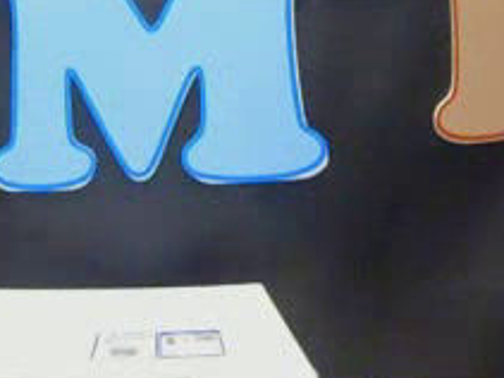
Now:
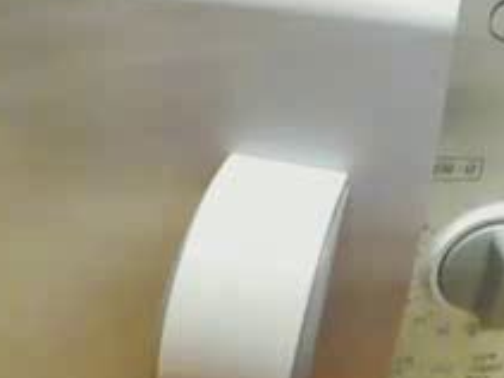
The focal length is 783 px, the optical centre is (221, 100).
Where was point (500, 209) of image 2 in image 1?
out of view
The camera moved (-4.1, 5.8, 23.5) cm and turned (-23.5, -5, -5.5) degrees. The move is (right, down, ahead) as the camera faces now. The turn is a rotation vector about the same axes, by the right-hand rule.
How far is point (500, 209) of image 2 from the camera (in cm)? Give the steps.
Same point in image 1: out of view, so can't triangulate
Depth ~ 21.7 cm
